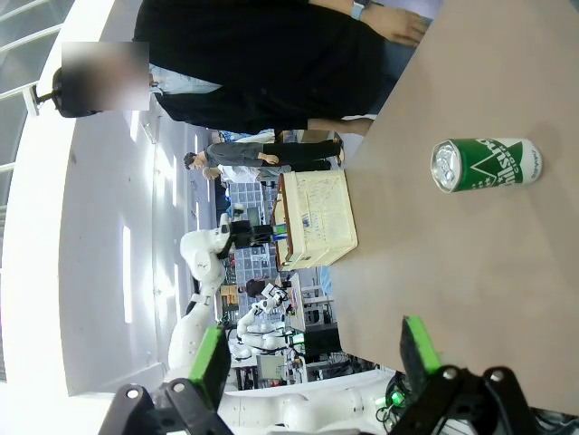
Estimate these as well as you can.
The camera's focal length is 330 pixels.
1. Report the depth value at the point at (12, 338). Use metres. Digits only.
2.134
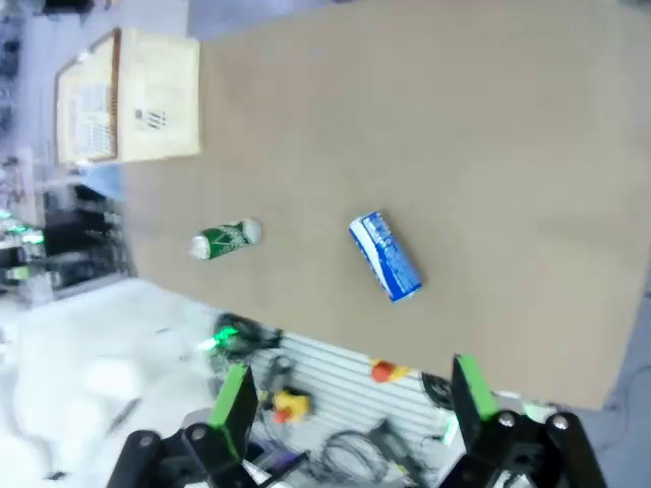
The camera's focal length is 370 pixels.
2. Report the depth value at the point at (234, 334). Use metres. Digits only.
0.993
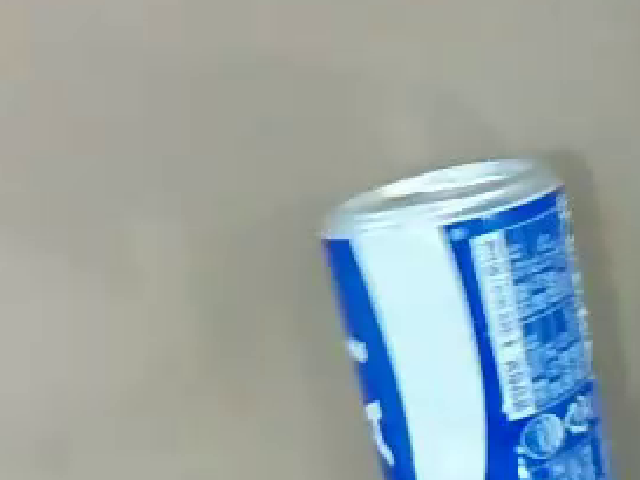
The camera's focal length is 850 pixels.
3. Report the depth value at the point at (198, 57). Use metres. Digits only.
0.209
